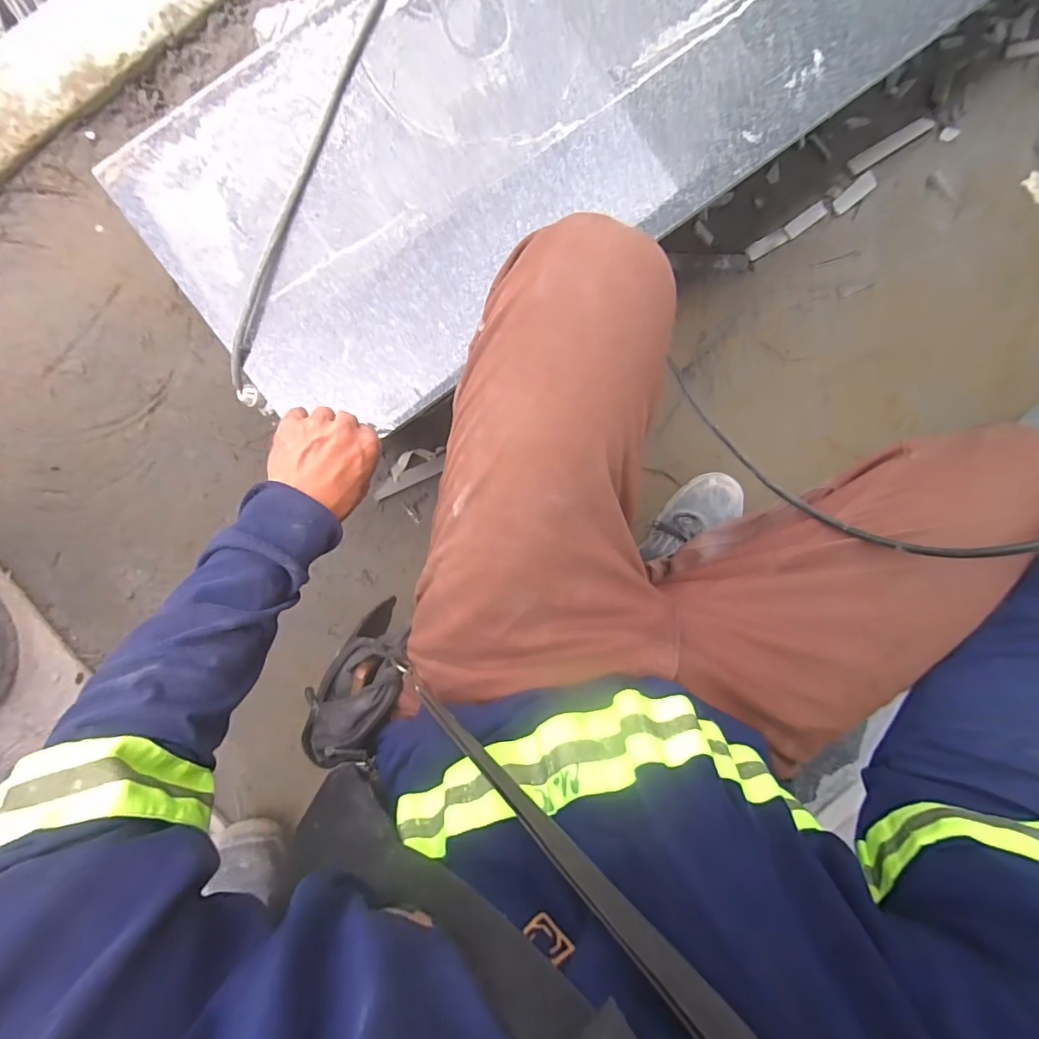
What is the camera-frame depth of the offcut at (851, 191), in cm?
73.5
